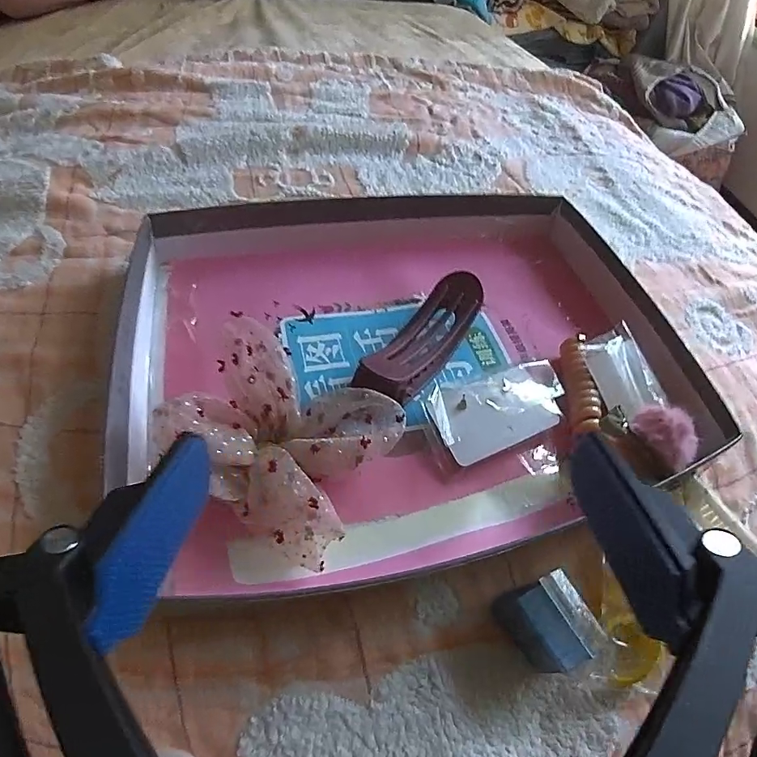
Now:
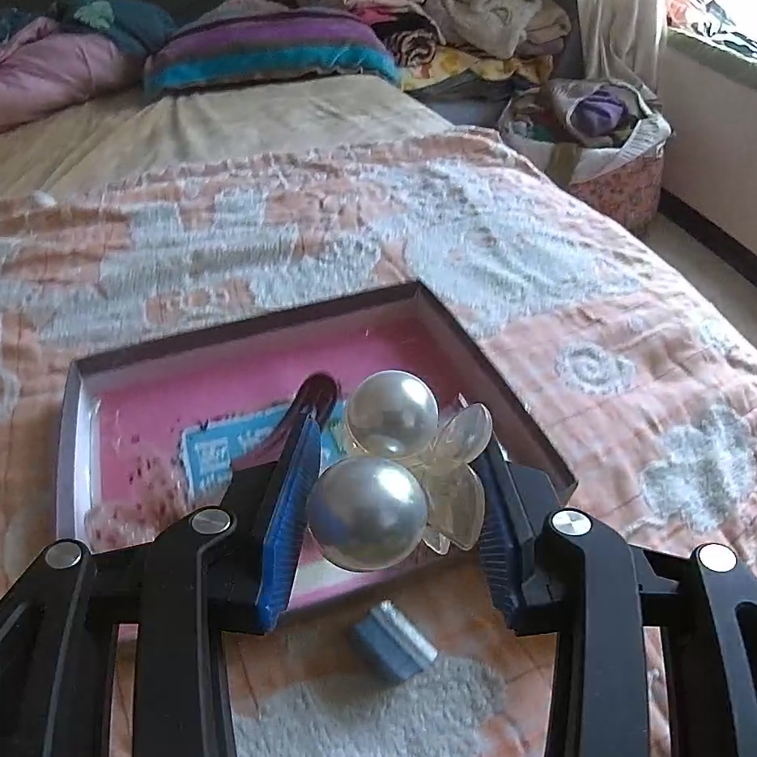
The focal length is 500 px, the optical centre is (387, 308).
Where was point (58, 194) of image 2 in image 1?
[127, 60]
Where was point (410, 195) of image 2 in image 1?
[522, 121]
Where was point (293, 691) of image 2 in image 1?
[418, 667]
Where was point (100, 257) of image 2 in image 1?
[177, 122]
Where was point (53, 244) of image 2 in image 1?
[121, 103]
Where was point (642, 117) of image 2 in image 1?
[718, 109]
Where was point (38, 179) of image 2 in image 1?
[102, 48]
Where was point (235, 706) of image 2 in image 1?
[335, 689]
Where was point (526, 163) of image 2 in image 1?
[629, 119]
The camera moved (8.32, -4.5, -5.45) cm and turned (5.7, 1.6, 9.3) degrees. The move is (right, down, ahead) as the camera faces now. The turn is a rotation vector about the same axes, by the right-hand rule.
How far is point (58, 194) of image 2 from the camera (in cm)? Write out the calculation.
Match in image 1: (127, 60)
Lens distortion: too large to triangulate
Estimated depth ≈ 61.8 cm
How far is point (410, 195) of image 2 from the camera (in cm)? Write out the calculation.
Match in image 1: (522, 121)
Lens distortion: too large to triangulate
Estimated depth ≈ 64.5 cm
